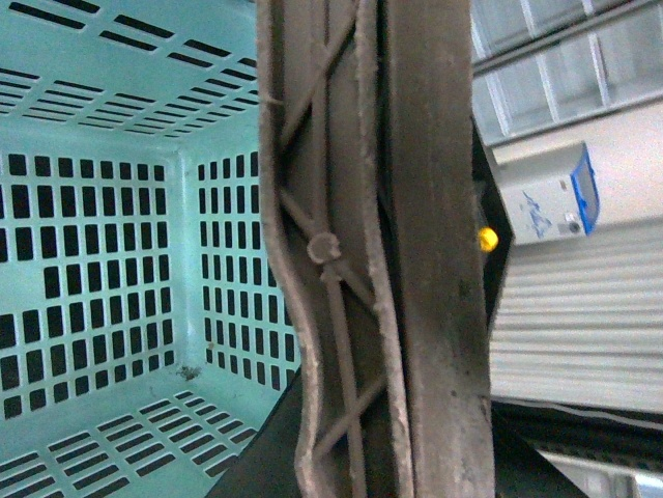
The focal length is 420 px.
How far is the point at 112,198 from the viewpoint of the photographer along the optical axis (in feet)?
0.977

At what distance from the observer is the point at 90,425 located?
0.949 ft

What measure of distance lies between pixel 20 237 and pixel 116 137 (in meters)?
0.091

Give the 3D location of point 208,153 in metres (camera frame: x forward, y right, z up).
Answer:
(0.316, -0.094, 0.077)

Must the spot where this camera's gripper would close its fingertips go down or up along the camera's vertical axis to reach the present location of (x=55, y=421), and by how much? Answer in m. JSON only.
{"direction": "down", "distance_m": 0.092}

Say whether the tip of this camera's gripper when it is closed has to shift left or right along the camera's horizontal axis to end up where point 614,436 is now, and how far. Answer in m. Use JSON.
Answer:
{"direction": "right", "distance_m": 0.481}

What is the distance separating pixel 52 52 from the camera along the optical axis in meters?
0.174

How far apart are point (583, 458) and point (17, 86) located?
921 mm

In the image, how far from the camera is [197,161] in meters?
0.327

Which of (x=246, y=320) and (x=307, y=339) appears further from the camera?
(x=246, y=320)

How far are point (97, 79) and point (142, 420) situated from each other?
0.230 m

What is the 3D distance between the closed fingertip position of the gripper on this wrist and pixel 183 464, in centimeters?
20.7

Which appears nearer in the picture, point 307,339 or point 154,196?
point 307,339

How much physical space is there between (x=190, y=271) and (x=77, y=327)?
91 millimetres

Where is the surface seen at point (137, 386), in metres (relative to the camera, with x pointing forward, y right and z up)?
(0.318, -0.150, -0.103)

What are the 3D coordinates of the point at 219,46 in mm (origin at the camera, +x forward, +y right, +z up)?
(179, -49, 90)

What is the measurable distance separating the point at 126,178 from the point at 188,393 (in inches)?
6.88

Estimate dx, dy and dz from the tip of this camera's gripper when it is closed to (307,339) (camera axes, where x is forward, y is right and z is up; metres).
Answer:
(-0.028, -0.013, 0.006)

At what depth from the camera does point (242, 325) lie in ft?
1.026

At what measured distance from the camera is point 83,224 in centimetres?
28.5

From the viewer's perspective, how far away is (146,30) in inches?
6.49

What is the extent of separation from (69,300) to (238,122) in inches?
6.62

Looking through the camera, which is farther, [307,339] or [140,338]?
[140,338]

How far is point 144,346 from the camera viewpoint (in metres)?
0.326

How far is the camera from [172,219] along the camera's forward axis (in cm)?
33.4
